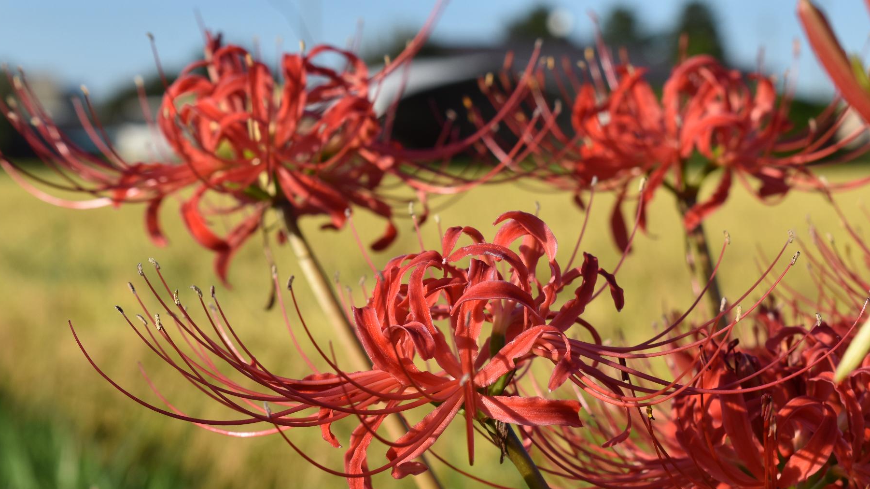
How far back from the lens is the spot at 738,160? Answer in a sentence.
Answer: The z-distance from the camera to the spot at 738,160 is 43.3 cm.
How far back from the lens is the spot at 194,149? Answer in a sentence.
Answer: The z-distance from the camera to the spot at 194,149 is 42.7 cm.
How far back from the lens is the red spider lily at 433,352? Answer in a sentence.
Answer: The z-distance from the camera to the red spider lily at 433,352 is 38.9 cm.
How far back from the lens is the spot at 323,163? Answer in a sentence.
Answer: The z-distance from the camera to the spot at 323,163 is 42.8 cm.
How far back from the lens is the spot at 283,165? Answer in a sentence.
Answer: The z-distance from the camera to the spot at 283,165 is 42.7 cm.
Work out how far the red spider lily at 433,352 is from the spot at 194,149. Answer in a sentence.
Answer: Taking depth into account, the red spider lily at 433,352 and the spot at 194,149 are 10.4 cm apart.
